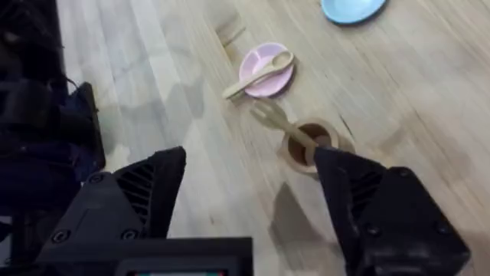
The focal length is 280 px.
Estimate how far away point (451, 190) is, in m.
0.263
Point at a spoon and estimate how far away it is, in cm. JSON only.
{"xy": [281, 60], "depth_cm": 36.3}
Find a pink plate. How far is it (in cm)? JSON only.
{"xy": [261, 54], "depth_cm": 39.0}
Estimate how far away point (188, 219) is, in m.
0.390
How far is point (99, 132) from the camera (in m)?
0.523
